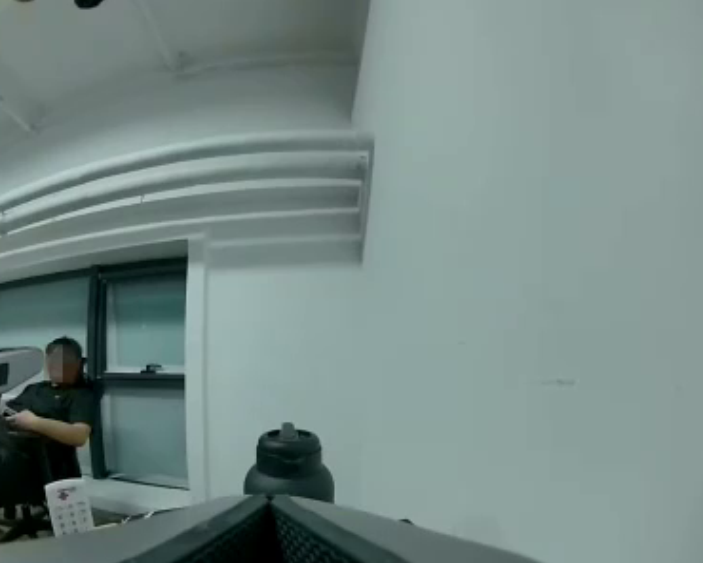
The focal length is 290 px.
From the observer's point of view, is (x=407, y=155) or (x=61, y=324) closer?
(x=407, y=155)

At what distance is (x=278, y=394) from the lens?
143.5 centimetres

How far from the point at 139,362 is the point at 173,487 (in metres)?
0.950

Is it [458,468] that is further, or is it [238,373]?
[238,373]

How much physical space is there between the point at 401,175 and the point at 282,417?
1272 millimetres

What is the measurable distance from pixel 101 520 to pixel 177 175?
2.110 metres

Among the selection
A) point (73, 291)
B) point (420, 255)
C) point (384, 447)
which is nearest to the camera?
point (420, 255)

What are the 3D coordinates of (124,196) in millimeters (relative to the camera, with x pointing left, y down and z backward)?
(1210, -552, -1319)

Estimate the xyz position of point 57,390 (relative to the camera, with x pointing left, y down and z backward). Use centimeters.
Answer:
(151.5, 48.8, -93.0)

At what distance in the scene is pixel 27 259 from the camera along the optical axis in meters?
1.368

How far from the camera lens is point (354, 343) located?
155.2cm

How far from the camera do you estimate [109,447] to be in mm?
1403

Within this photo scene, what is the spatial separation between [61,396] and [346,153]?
1925 millimetres

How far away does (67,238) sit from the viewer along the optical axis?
4.763ft

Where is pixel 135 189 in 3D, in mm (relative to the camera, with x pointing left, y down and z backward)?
(1106, -568, -1299)

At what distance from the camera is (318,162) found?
1.427 metres

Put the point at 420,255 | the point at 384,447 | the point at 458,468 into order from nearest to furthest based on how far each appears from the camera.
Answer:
the point at 458,468
the point at 420,255
the point at 384,447

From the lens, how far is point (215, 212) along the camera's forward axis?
5.340 ft

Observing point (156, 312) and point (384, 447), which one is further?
point (156, 312)

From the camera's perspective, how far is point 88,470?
1266 millimetres

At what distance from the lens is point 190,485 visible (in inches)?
47.22

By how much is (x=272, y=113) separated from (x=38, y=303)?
2386 millimetres

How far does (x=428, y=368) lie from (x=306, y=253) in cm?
105.5
